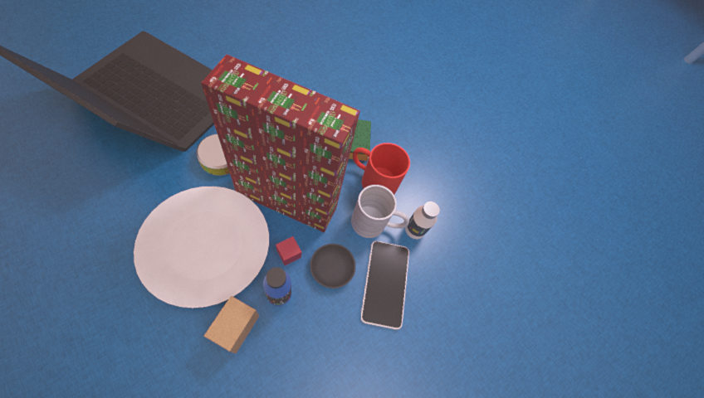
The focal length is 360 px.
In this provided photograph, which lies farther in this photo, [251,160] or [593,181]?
[593,181]

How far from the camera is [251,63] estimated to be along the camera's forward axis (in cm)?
88.4

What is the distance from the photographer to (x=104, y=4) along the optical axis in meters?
0.90

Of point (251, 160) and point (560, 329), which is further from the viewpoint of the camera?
point (560, 329)

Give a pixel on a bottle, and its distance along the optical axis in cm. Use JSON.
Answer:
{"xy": [422, 220], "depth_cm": 66.7}

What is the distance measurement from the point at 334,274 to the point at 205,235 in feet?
0.84

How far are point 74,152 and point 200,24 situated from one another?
445mm

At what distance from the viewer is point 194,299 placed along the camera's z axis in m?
0.61

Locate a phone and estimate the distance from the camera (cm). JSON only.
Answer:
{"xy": [385, 285], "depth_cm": 67.3}

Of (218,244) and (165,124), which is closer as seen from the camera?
(218,244)

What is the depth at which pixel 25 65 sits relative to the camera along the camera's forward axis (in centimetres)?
57.3

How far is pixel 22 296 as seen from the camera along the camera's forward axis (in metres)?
0.59

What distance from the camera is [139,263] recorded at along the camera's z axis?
2.044 ft

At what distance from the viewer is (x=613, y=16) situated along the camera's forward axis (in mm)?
1206

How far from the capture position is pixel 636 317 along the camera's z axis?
726 mm

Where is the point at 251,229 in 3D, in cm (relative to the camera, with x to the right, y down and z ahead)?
(-19.3, 5.8, 68.3)

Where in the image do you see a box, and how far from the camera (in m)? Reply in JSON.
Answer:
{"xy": [232, 325], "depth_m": 0.553}

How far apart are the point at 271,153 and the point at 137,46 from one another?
57.5 cm

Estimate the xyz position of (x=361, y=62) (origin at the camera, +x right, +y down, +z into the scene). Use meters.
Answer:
(0.025, -0.360, 0.939)

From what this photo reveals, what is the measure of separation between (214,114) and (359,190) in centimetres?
35.3
